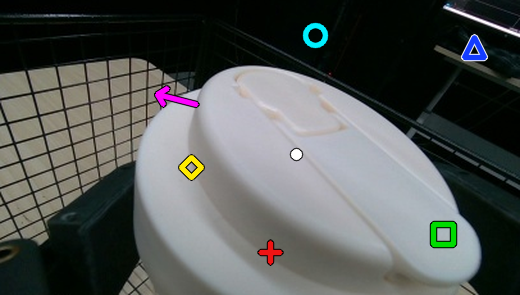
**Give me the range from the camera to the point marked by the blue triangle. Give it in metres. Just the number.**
1.037

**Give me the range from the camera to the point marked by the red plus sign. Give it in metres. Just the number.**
0.052

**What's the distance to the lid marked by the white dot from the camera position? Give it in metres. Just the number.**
0.063

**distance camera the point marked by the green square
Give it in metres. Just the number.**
0.056

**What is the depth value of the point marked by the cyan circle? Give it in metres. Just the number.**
1.325

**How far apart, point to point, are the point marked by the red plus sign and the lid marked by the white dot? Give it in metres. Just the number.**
0.022

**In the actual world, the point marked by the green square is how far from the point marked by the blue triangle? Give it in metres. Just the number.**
1.304

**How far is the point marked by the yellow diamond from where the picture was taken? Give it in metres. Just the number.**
0.064

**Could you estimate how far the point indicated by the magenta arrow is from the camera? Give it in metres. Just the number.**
0.404

